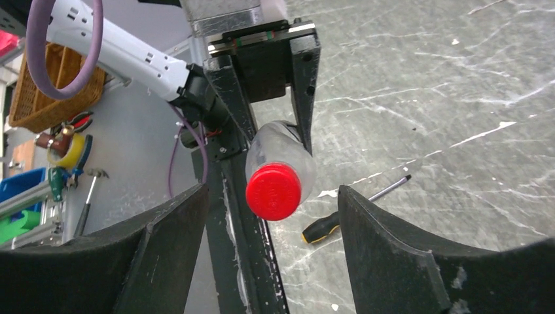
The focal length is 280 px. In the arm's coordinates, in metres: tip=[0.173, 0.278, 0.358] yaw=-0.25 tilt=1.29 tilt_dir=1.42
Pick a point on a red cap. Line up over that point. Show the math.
Red cap: pixel (273, 191)
Where the gripper would land: (278, 196)
Gap right in the image ≈ -0.003 m
Gap up in the image ≈ 0.003 m
Image right, in the arm's axes = (cos(yaw), sin(yaw)) = (cos(-0.25), sin(-0.25)) = (0.969, -0.247)
Image up, in the arm's axes = (-sin(yaw), cos(yaw)) = (0.247, 0.969)
Move = gap right * image right + gap up * image up = -0.003 * (0.969, -0.247) + 0.003 * (0.247, 0.969) = (-0.002, 0.004) m
New position = tip + move = (0.173, 0.278) + (-0.002, 0.004) = (0.171, 0.282) m
Distance to move = sqrt((-0.002)^2 + 0.004^2) = 0.004 m
Lined up before moving (within 0.02 m)? 0.004 < 0.02, so yes
